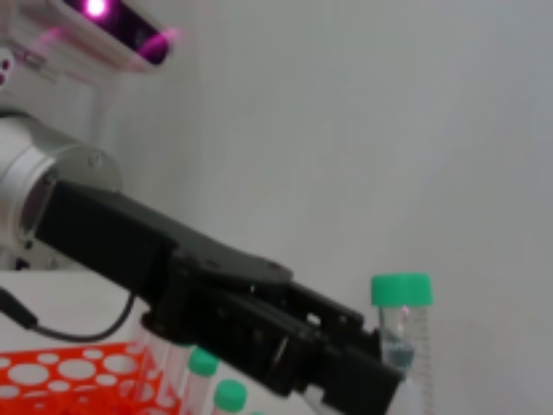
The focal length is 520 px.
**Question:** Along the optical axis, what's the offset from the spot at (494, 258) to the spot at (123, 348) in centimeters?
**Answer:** The spot at (123, 348) sits 8.6 centimetres further back.

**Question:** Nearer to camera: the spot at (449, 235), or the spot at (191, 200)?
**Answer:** The spot at (449, 235) is in front.

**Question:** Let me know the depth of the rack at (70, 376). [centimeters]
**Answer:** About 45.7 centimetres.

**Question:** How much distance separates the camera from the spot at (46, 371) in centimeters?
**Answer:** 45.2 centimetres from the camera.

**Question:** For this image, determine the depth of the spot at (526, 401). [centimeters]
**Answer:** About 39.5 centimetres from the camera.

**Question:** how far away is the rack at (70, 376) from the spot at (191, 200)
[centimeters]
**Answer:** 38.2 centimetres

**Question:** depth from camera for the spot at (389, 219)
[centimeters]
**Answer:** 50.1 centimetres, roughly.

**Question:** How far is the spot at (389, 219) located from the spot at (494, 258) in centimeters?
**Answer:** About 11.1 centimetres.

